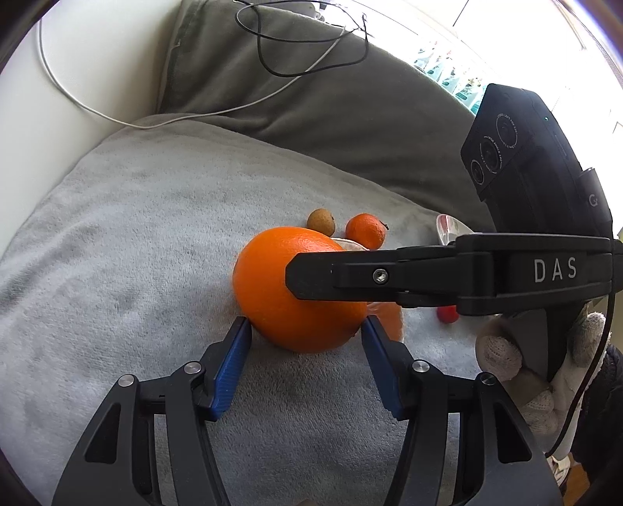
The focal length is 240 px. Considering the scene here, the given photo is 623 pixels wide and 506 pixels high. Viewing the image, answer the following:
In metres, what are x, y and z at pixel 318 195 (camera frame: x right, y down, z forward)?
(0.012, -0.067, 0.251)

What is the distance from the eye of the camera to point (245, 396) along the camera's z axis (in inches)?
4.17

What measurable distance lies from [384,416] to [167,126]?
1.199 feet

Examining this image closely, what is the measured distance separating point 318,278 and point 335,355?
0.075 m

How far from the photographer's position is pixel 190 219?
167mm

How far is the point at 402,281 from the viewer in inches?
2.83

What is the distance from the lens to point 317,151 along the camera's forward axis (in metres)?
0.335

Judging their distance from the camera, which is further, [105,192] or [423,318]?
[423,318]

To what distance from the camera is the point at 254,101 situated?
0.278 m

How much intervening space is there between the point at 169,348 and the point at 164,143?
22.4 cm

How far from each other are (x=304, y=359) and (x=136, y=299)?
10.5 centimetres

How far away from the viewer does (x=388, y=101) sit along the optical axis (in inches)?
10.72

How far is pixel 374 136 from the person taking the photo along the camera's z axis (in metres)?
0.315

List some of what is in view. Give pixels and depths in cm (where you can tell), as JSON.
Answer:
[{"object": "small mandarin", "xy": [366, 230], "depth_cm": 20.3}, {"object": "large orange", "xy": [284, 293], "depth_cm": 10.3}, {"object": "darker olive cushion", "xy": [311, 104], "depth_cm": 28.4}, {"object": "light grey plush cushion", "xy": [129, 241], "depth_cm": 13.2}, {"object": "black cable", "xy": [311, 45]}]

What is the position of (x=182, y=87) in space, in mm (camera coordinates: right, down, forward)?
(-179, -248, 246)

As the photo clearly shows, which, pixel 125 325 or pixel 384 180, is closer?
pixel 125 325

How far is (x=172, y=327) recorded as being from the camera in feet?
0.370

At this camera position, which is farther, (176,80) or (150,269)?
(176,80)
